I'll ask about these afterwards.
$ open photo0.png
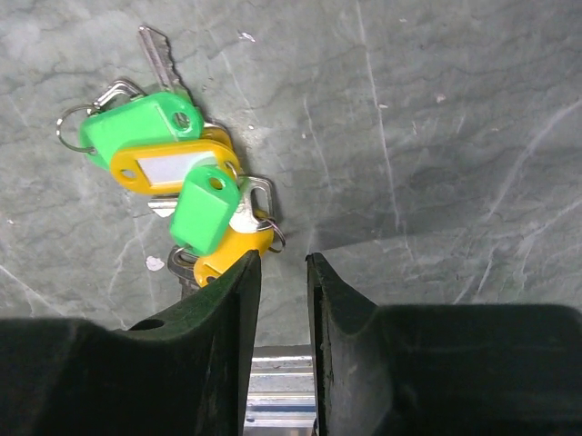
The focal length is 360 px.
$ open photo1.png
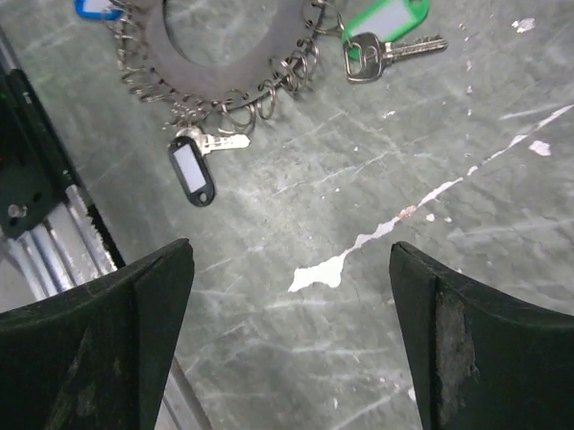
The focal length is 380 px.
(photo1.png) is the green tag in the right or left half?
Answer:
right
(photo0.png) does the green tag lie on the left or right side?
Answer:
left
